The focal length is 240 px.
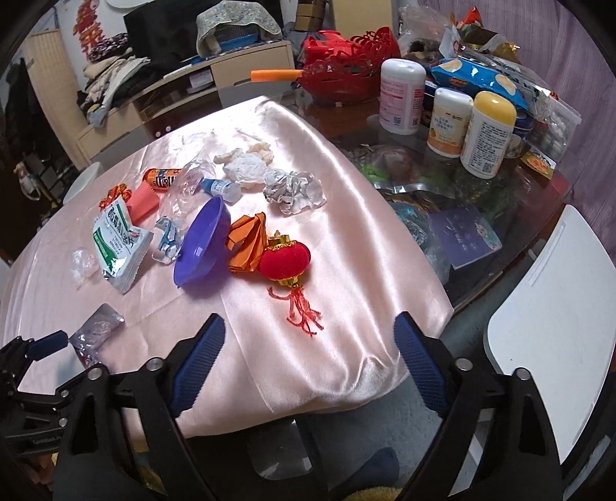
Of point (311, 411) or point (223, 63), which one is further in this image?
point (223, 63)

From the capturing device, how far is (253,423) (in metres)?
0.125

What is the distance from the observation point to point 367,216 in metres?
0.173

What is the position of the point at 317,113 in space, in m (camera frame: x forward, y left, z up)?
(0.357, -0.017, 0.242)

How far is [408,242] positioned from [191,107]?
1.673 metres

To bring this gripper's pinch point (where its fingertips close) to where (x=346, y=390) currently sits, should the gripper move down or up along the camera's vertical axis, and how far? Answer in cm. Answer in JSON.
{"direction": "down", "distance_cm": 4.8}

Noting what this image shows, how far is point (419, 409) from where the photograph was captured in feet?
1.275

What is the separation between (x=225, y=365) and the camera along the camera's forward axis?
13.8cm

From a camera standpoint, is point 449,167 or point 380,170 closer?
point 449,167

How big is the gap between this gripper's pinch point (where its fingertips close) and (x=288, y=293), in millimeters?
38

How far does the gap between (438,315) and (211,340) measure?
13.8 centimetres

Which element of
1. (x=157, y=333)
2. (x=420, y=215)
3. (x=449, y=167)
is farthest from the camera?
(x=420, y=215)

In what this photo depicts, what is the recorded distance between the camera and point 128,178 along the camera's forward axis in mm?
323

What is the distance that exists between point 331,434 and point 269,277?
1.436ft

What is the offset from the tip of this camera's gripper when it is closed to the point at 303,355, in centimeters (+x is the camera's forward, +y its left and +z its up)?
(0.8, 0.3, -2.7)

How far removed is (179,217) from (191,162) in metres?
0.058

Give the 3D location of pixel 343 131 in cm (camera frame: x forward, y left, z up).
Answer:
(30.7, -5.3, 17.6)

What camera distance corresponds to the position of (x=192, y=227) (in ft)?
0.642

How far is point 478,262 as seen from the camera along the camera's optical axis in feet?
1.017

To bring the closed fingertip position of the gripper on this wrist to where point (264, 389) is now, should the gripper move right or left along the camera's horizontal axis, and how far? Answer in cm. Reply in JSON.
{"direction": "left", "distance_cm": 2.8}

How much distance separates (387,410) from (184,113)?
1807 millimetres

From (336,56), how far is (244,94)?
122.3cm

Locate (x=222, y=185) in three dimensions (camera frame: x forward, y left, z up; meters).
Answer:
(0.221, 0.085, 0.068)

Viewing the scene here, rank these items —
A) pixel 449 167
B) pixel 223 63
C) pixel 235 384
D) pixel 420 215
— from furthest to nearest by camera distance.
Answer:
pixel 223 63 → pixel 420 215 → pixel 449 167 → pixel 235 384

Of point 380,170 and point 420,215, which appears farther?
point 380,170

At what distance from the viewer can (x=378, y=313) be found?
0.143 meters

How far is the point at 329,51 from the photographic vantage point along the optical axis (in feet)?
1.015
